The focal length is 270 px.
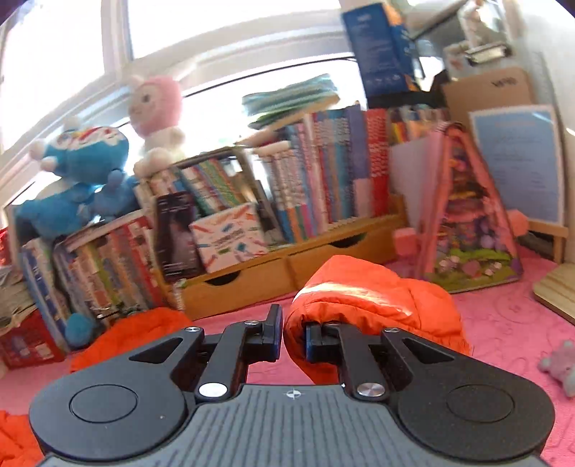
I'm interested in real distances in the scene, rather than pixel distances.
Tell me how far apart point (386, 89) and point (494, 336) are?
1.470 ft

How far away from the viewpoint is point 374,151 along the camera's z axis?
475 millimetres

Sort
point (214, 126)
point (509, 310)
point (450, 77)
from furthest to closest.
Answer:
point (214, 126), point (450, 77), point (509, 310)

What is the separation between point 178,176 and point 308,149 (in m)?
0.256

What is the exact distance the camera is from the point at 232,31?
487 mm

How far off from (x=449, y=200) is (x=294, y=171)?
265mm

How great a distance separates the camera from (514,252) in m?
0.285

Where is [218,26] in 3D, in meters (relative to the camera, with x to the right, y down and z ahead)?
(-0.189, -0.555, 0.484)

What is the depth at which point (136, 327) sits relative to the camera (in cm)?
41.8

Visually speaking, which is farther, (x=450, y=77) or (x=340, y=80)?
(x=340, y=80)

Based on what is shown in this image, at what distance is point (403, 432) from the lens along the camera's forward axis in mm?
41

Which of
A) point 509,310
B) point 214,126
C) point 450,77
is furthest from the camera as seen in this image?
point 214,126

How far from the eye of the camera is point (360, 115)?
0.461 m

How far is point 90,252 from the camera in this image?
17.90 inches

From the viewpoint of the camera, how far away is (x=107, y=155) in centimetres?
41.1

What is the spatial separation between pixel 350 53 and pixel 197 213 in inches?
21.96

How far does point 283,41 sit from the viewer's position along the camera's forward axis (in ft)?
1.728

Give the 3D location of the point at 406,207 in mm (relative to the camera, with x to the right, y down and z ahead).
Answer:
(212, -76, 470)

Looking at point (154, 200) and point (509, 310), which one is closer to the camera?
point (509, 310)

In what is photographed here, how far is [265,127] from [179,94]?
0.215 meters

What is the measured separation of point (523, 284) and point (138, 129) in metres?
0.753

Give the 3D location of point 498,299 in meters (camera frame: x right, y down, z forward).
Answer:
(0.274, 0.068, 0.280)

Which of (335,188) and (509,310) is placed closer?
(509,310)
